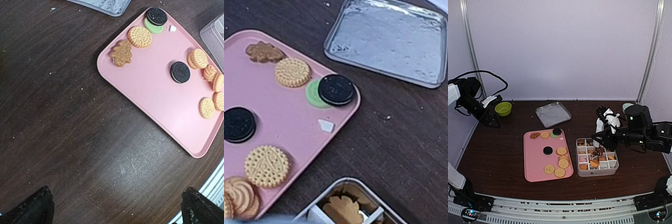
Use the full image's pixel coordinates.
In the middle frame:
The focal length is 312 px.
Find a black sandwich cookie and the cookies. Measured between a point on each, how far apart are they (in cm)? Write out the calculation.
Black sandwich cookie: at (238, 124), depth ≈ 36.4 cm
Cookies: at (267, 165), depth ≈ 32.4 cm
Offset in the image plane ≈ 5.6 cm
Depth offset = 36.4 − 32.4 = 4.0 cm
Total distance = √(offset in the image plane² + depth offset²) = √(5.6² + 4.0²) = 6.9 cm
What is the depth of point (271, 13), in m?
0.517
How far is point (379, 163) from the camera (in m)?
0.347
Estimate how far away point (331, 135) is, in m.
0.357
